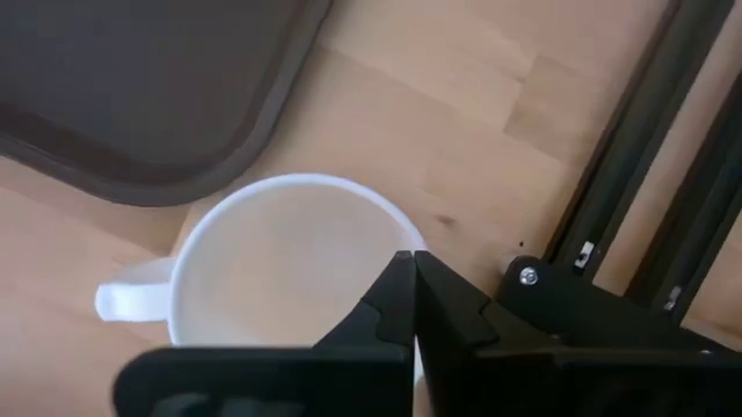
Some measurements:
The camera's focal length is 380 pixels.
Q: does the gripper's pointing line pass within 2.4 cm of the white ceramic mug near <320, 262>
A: No.
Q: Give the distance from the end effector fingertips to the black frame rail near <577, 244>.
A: The black frame rail near <577, 244> is 13.3 cm away.
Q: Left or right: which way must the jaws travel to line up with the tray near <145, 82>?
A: Left, I think.
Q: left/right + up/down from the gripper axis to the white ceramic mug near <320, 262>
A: To line the gripper up with the white ceramic mug near <320, 262> in its own frame, it should move 3.7 cm to the left and 3.9 cm down.
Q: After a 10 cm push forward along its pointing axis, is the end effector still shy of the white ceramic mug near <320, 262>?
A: No.
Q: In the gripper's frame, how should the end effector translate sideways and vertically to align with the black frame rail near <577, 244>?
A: The sideways and vertical offset from the gripper's axis to the black frame rail near <577, 244> is 9.9 cm to the right and 3.2 cm down.
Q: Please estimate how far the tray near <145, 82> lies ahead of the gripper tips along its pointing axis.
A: Approximately 10.9 cm.
